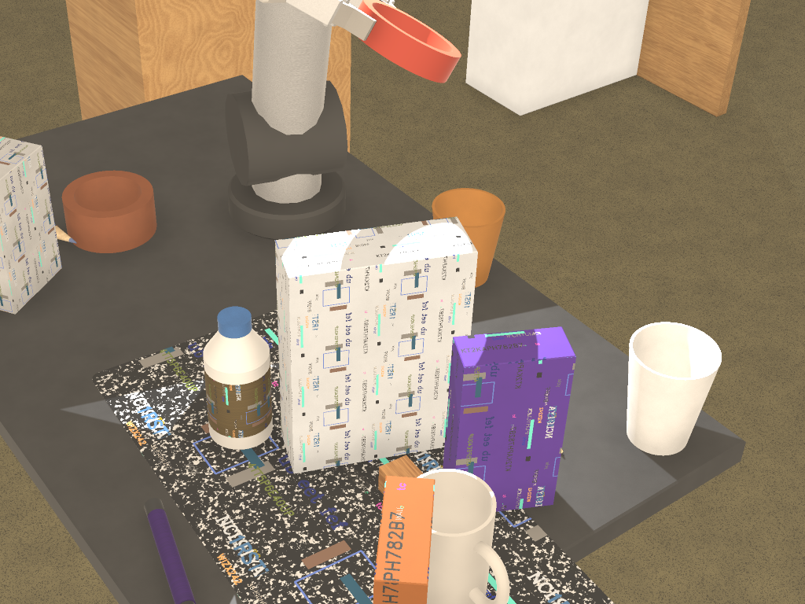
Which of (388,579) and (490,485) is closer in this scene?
(388,579)

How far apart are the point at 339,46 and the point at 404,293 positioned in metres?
1.56

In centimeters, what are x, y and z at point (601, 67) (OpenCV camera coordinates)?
(50.3, -59.2, 307.0)

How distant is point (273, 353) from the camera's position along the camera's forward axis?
1.25 m

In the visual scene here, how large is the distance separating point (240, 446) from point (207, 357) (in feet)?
0.32

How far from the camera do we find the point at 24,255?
1.28m

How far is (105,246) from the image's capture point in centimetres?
137.8

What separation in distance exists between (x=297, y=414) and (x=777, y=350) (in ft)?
4.73

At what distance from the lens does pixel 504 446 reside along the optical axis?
1.04 meters

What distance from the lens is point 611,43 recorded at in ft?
9.99

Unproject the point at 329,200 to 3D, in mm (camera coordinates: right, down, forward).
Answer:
(-85, -119, 1425)

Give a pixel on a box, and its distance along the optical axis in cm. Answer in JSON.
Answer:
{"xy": [369, 339], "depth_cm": 104.2}

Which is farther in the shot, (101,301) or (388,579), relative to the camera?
(101,301)

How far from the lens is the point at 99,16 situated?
2.31 metres

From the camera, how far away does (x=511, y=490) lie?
1071 millimetres

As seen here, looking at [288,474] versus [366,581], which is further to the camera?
[288,474]

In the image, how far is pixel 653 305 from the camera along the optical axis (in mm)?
2374

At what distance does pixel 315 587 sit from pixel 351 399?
0.17 m
